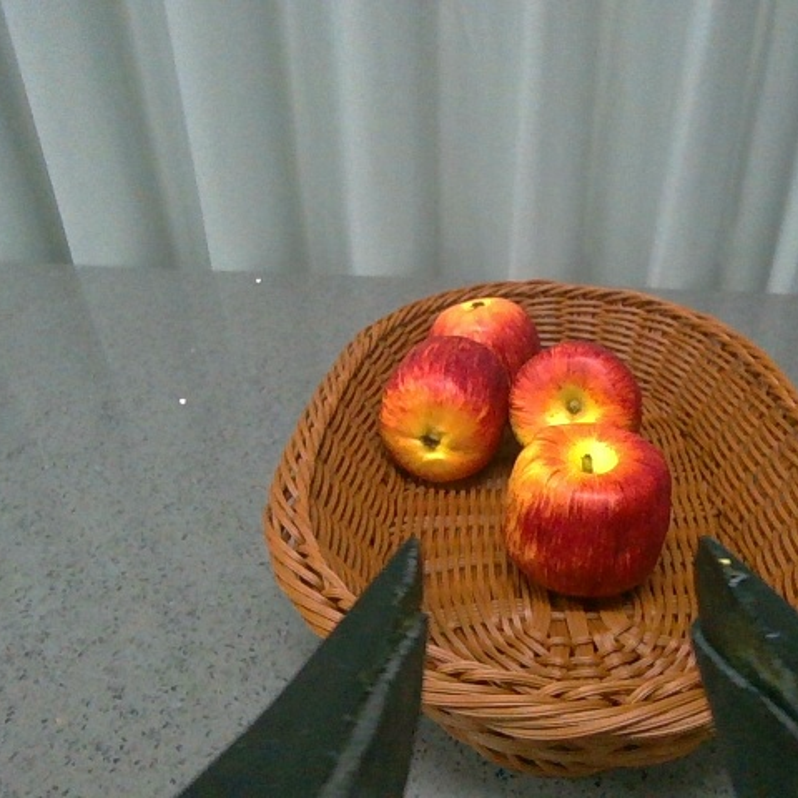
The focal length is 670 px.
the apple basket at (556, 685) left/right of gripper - Right.
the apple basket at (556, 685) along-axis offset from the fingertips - 4 cm.
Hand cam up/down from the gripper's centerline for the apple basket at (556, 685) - Down.
